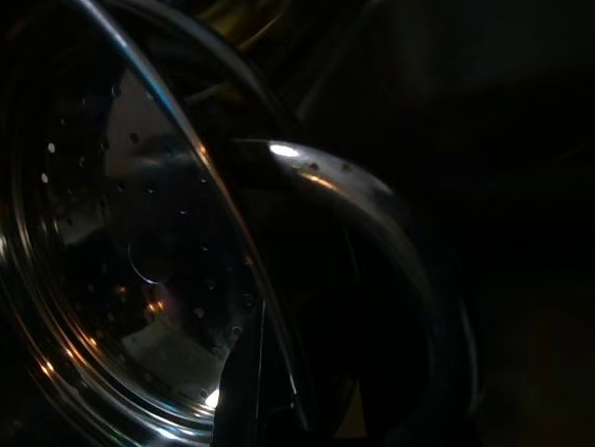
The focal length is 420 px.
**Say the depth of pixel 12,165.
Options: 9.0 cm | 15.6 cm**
15.6 cm

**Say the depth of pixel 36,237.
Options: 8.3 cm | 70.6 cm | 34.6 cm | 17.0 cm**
17.0 cm

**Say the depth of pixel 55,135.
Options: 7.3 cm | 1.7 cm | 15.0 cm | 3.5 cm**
15.0 cm

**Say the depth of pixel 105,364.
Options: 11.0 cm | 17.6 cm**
17.6 cm

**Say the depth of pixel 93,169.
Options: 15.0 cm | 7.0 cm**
15.0 cm

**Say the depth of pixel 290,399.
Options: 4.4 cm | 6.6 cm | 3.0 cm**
6.6 cm

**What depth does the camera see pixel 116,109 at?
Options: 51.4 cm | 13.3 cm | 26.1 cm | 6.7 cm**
13.3 cm

